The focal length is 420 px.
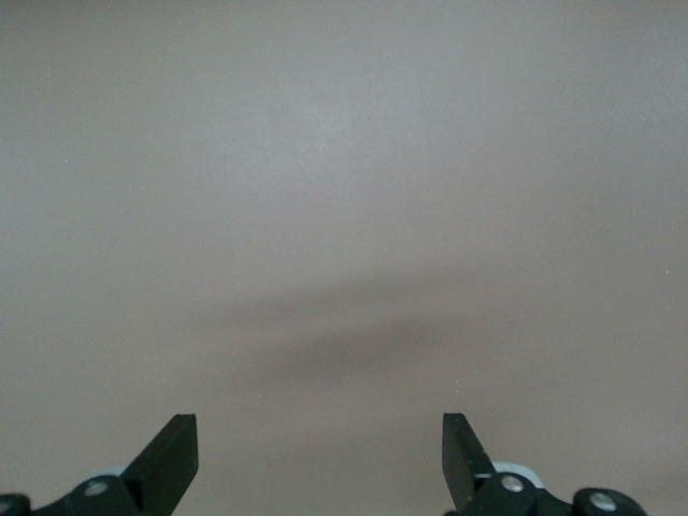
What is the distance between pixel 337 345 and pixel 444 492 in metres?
0.293

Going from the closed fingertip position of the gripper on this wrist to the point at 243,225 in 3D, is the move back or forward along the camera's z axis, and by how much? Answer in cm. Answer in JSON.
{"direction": "forward", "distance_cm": 40.0}

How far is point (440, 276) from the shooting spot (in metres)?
0.585

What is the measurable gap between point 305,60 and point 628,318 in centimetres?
58.0

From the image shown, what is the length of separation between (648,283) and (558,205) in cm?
18.1

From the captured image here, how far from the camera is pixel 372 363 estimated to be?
0.602 meters

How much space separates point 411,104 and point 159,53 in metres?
0.328

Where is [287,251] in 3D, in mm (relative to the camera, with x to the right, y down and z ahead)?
(-82, -16, 572)

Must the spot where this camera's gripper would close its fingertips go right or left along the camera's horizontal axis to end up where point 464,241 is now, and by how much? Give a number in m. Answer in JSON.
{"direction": "right", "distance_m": 0.173}

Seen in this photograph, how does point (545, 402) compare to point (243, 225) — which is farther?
point (545, 402)

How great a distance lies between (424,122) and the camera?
0.549 m

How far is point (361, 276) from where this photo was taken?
581mm

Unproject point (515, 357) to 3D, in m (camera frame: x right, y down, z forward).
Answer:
(0.246, 0.139, 0.608)

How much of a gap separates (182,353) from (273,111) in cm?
35.8

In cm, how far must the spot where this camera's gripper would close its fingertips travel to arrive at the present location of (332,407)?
47.3

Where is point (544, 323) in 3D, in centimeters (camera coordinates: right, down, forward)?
(28.6, 8.7, 60.1)

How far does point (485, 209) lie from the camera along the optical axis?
0.571m

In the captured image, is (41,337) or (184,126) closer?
(184,126)

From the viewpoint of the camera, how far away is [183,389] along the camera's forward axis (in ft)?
1.968

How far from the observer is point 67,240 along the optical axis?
55.9 centimetres

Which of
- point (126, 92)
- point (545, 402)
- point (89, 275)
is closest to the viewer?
point (126, 92)

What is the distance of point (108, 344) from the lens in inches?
23.04

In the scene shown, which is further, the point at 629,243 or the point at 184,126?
the point at 629,243

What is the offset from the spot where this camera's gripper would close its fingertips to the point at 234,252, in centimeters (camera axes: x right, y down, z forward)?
(-14.3, -7.7, 40.5)

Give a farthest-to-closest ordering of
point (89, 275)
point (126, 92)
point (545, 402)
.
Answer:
1. point (545, 402)
2. point (89, 275)
3. point (126, 92)

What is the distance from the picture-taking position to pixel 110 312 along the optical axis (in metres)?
0.577

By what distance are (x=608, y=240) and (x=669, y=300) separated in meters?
0.133
